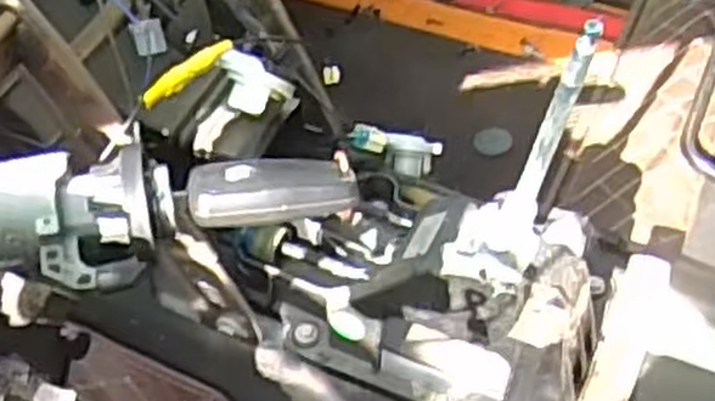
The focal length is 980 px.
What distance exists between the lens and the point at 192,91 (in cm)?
69.2

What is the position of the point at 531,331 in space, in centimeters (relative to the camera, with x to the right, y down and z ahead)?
(11.4, 8.5, 63.7)

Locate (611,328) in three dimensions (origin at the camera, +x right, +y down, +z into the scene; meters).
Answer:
(0.198, 0.100, 0.762)

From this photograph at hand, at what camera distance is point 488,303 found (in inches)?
24.46

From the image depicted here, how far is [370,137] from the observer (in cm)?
78.6

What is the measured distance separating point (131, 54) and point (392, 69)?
0.478 metres

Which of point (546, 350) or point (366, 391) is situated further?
point (366, 391)

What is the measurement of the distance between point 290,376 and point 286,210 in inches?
15.00

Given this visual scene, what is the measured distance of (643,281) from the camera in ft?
2.478

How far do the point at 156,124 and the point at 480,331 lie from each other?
26.4 cm

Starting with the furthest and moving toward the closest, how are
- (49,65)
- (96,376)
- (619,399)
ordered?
(96,376)
(619,399)
(49,65)

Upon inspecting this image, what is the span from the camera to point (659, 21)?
3.573 ft

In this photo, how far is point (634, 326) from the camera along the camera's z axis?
0.752m

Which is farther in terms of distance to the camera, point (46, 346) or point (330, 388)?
point (330, 388)

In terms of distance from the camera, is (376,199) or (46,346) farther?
(376,199)

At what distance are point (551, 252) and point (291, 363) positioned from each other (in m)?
0.212

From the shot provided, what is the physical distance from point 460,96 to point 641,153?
209 mm

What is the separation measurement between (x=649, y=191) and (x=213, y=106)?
1.413 feet

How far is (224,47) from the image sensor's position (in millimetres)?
636

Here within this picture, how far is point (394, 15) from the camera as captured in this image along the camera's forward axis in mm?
1127

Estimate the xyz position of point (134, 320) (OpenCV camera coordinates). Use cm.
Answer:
(-17.5, 9.4, 77.0)

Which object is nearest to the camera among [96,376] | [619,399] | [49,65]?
[49,65]

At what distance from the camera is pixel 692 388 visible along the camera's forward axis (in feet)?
2.485
